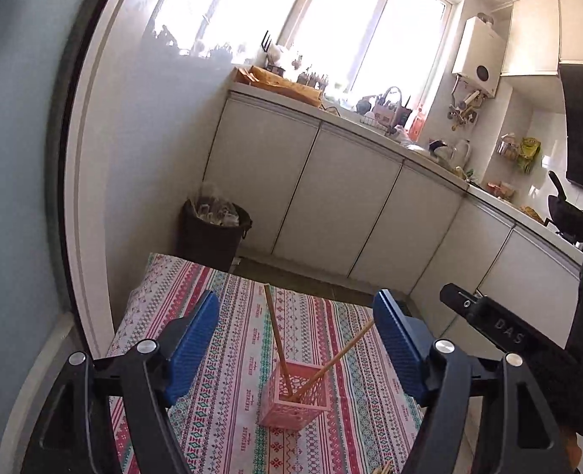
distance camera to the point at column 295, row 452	29.3cm
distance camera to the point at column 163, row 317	43.0cm
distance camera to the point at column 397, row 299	138.1cm
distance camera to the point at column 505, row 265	75.6cm
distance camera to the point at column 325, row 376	34.0cm
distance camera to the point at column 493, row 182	127.6cm
